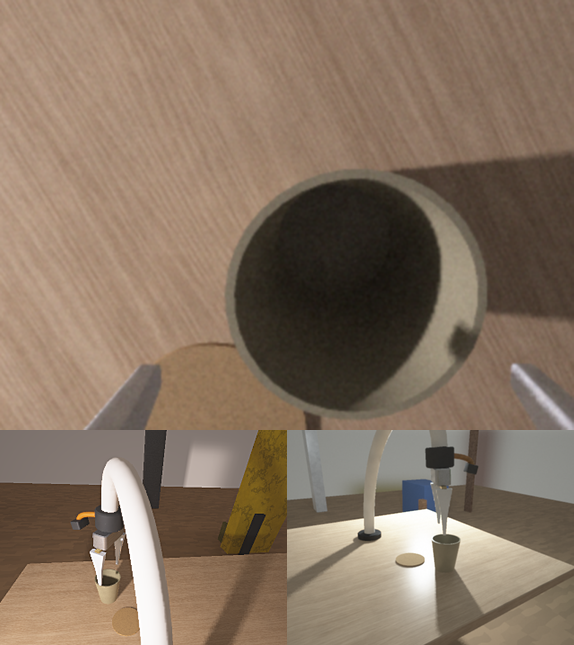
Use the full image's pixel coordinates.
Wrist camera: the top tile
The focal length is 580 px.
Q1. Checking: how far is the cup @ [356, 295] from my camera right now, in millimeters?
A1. 268 millimeters

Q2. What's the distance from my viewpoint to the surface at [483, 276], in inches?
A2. 7.1 inches

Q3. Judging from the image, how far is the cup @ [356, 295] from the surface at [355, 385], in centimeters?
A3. 6.9 centimeters

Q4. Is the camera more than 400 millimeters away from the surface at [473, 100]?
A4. No

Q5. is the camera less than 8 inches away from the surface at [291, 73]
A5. No

